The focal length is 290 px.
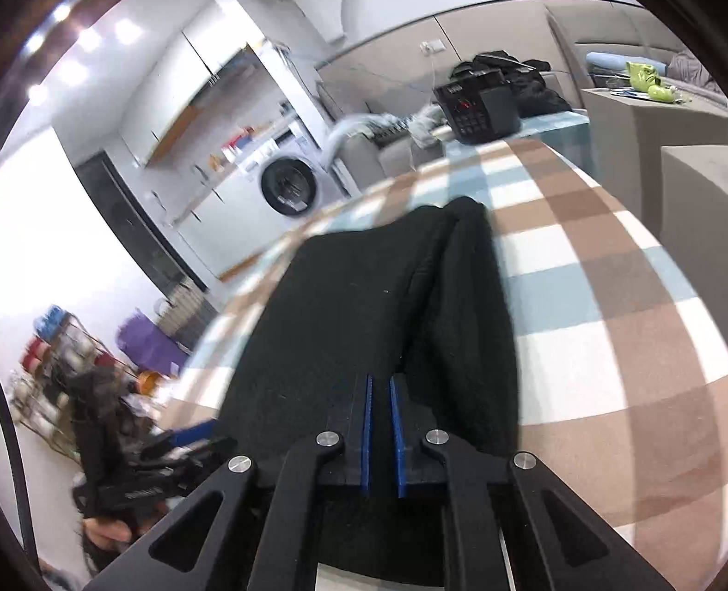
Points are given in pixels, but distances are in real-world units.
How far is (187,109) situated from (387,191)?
9.891ft

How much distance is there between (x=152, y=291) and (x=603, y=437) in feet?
7.76

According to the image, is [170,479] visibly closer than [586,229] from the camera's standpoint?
Yes

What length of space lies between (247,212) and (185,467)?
2698 millimetres

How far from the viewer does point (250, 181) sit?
7.290ft

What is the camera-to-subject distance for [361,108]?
185.3 cm

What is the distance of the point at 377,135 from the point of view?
162.1 cm

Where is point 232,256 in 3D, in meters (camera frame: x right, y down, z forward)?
(-1.480, -0.449, 2.930)

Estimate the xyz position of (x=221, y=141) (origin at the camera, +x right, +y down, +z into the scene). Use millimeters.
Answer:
(-1619, -1759, 2555)

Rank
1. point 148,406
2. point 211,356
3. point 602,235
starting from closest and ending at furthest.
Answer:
point 602,235, point 211,356, point 148,406

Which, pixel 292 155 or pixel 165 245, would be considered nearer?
pixel 292 155

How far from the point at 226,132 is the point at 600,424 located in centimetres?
346.2

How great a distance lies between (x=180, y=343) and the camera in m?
1.44

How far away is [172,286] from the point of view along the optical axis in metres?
3.03

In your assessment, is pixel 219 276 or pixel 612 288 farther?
pixel 219 276

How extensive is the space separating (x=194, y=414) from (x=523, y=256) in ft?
1.44

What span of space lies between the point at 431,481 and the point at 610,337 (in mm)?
155

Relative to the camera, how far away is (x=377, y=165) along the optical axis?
162.4cm

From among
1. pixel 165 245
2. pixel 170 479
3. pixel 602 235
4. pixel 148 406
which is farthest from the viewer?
pixel 165 245

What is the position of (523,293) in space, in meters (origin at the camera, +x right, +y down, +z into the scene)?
(0.123, -0.003, 0.195)

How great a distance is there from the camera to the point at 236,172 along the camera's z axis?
2.20 meters

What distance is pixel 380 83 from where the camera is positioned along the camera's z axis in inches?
78.75

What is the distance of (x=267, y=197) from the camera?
86.79 inches
